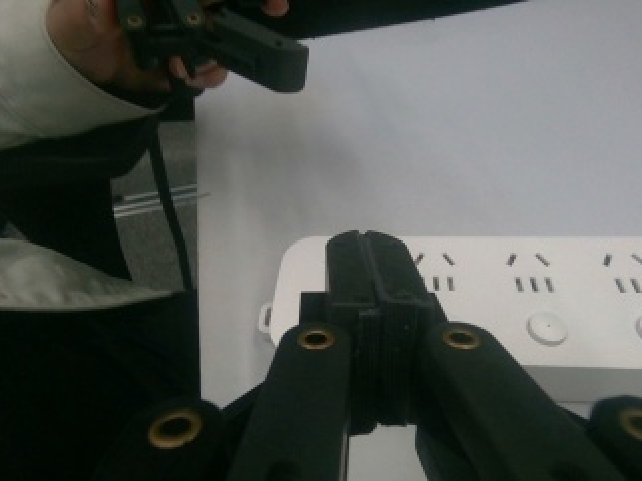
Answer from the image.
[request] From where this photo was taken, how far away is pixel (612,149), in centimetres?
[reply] 30.0 cm.
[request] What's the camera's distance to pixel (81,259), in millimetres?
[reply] 393 mm.
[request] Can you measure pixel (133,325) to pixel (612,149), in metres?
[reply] 0.357 m.
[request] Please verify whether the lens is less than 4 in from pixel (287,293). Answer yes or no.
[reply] No.
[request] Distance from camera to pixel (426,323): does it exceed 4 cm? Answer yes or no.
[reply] Yes.
